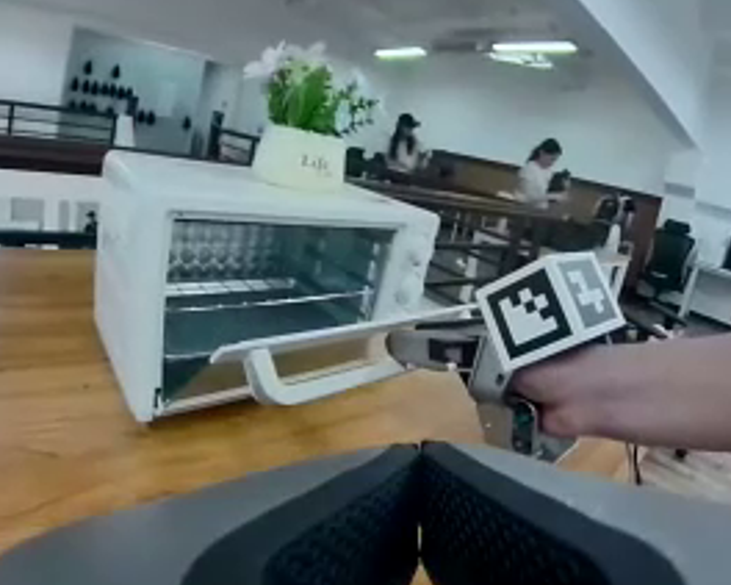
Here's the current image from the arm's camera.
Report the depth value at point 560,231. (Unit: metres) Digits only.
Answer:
2.79
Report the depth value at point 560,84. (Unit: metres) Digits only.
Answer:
4.98
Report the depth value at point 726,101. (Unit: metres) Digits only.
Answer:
3.83
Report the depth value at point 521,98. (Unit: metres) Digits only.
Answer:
5.27
